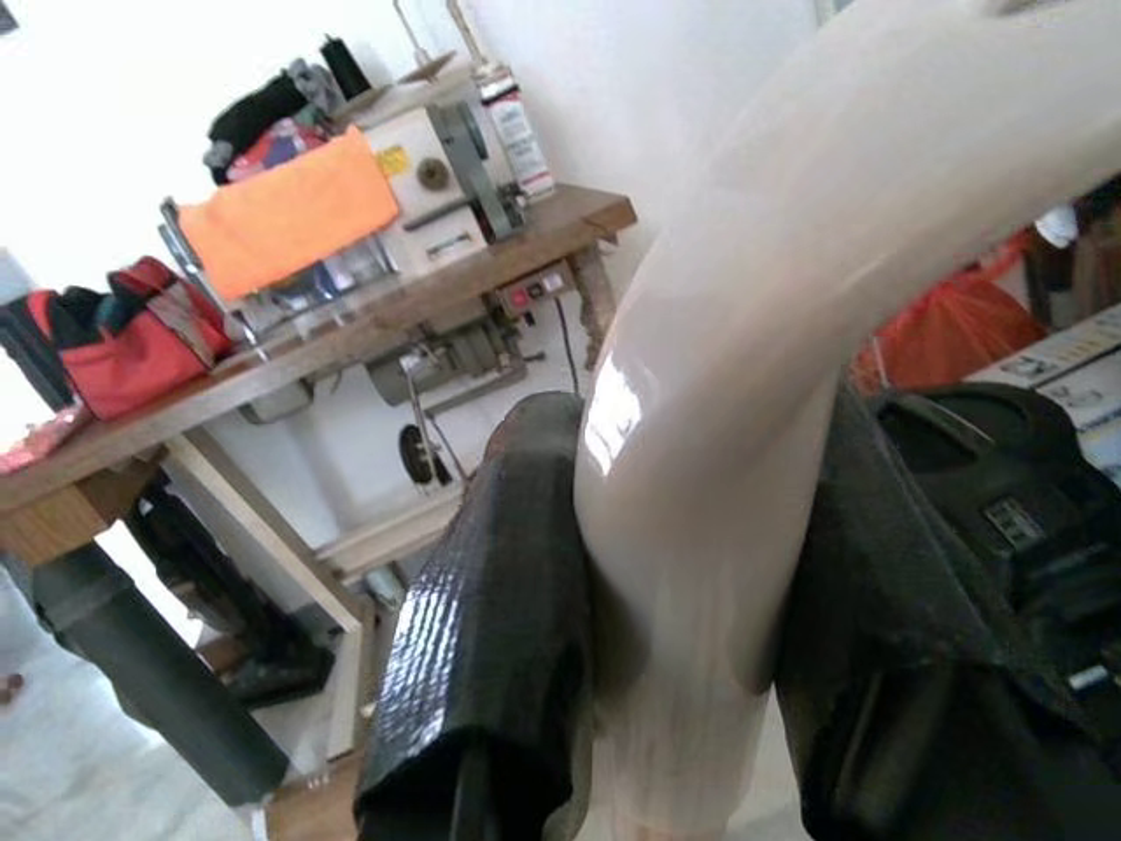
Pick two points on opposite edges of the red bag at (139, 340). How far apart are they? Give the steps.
Actual span ~ 16.1 cm
Edge pixels: (109, 282), (167, 392)
Span in the image = sqrt((167 - 109)**2 + (392 - 282)**2) = 124 px
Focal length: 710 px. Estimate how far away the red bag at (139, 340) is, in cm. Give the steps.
Depth = focal length * actual span / span in the image = 710 * 16.1 / 124 = 92.2 cm
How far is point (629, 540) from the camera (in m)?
0.060
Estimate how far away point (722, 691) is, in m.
0.073
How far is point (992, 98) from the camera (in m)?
0.064
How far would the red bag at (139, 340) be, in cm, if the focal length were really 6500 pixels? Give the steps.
Depth = focal length * actual span / span in the image = 6500 * 16.1 / 124 = 844.0 cm
